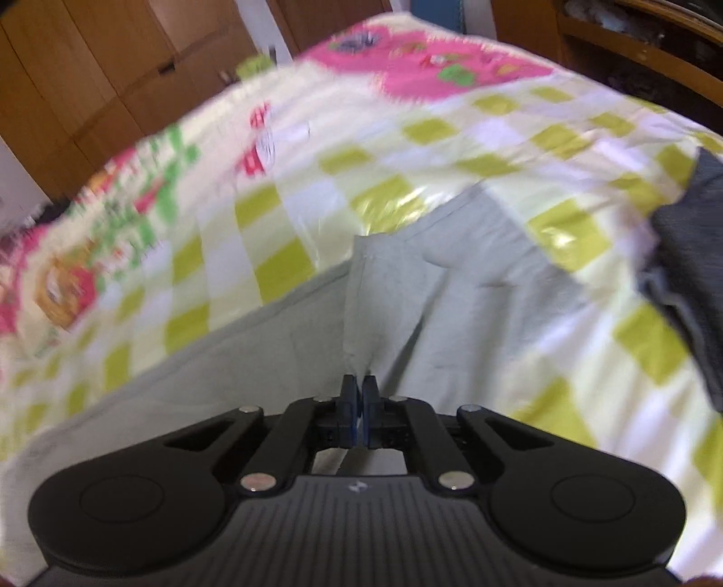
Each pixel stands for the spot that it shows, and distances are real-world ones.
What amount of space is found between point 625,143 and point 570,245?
21.2 cm

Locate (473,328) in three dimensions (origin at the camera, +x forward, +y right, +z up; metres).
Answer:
(0.223, 0.081, -0.018)

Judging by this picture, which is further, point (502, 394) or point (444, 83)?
point (444, 83)

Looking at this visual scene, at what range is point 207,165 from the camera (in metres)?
0.512

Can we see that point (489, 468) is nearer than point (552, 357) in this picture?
Yes

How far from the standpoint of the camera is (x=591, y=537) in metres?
0.033

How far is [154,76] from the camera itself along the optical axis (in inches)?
52.93

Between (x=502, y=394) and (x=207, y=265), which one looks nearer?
(x=502, y=394)

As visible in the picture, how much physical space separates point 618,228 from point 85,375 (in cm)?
62.6

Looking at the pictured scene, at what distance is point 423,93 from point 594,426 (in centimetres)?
51.4

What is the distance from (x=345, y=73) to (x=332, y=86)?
85 mm

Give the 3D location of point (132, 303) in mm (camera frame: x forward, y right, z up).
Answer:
(383, -301, -2)

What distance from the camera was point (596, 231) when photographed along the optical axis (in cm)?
22.3

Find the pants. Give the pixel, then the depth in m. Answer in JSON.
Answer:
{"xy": [452, 289], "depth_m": 0.239}

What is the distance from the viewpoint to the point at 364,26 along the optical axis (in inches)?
34.57

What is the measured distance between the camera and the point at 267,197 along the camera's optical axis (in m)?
0.389

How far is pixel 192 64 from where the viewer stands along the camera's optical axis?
1413mm

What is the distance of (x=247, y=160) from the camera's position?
0.471 metres
